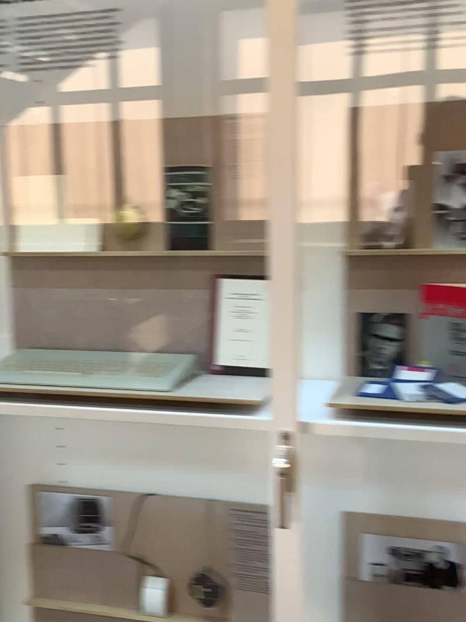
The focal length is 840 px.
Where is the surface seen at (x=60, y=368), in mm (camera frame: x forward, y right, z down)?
(1968, -407, 137)

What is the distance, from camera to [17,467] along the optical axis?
7.38ft

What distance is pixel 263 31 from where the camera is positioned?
5.82ft

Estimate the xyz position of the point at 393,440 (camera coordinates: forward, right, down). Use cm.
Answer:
(180, 34, 27)

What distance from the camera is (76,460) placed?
219cm

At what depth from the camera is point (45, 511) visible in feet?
7.29

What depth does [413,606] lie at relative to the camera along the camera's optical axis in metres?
2.02

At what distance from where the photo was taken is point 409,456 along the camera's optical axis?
200cm

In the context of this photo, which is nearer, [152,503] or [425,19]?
[425,19]

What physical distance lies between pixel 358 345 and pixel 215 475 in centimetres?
48

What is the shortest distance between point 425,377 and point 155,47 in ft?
3.18

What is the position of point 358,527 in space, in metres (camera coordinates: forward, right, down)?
(2.04, 0.30, 0.52)

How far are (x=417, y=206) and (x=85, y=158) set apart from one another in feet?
2.59

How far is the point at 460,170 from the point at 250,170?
452mm

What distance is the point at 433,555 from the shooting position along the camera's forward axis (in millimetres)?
1996

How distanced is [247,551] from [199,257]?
0.73 metres

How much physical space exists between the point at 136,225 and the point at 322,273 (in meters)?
0.46

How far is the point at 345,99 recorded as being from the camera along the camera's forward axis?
1.89 m

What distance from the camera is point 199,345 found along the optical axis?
199 centimetres
